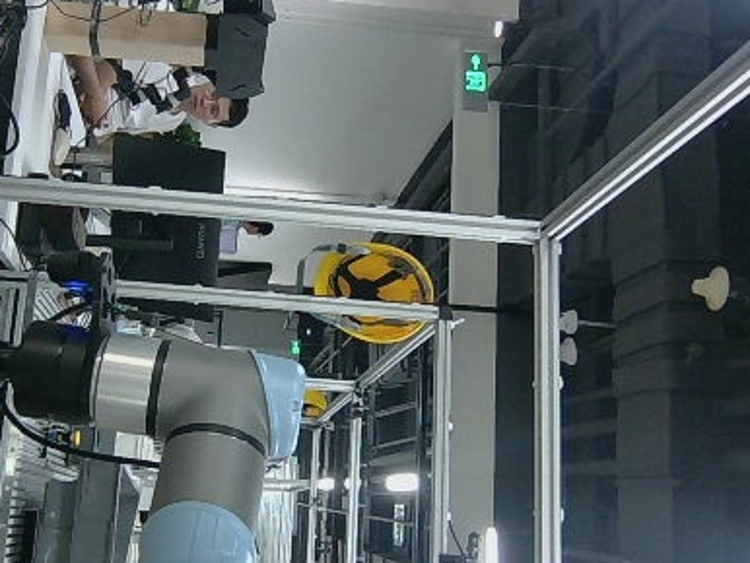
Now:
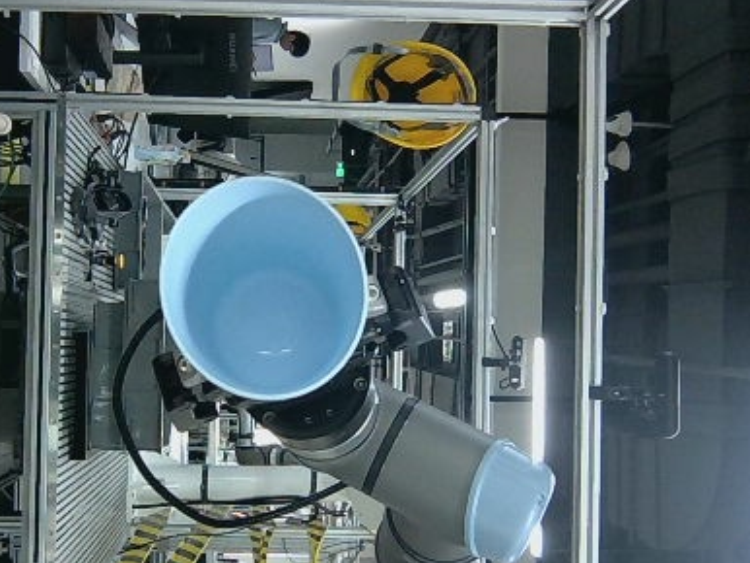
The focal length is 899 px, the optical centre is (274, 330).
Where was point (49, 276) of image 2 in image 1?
[3, 452]
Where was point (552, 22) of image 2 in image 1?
[507, 239]
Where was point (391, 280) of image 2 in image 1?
moved
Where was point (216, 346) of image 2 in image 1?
moved
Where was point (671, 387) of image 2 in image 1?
out of view
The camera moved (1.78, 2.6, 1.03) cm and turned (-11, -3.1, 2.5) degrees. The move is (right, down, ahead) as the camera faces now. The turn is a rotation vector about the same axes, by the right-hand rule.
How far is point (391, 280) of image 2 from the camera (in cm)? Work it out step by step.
In image 1: it moved, so can't triangulate
Depth by eye ~ 45.4 cm
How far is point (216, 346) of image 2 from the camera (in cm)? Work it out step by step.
In image 1: it moved, so can't triangulate
Depth by eye ~ 43.4 cm
